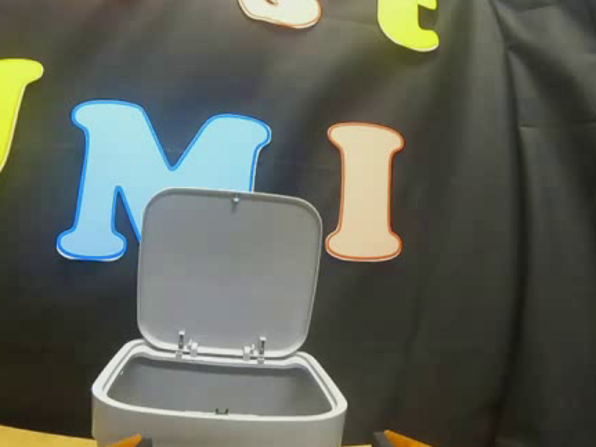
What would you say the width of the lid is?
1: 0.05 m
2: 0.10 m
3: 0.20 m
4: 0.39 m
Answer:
3: 0.20 m
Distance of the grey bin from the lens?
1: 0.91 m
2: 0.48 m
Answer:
2: 0.48 m
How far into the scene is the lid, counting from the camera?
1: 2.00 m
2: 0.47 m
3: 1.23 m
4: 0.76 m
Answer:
2: 0.47 m
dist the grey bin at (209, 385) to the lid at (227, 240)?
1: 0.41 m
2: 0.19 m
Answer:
2: 0.19 m
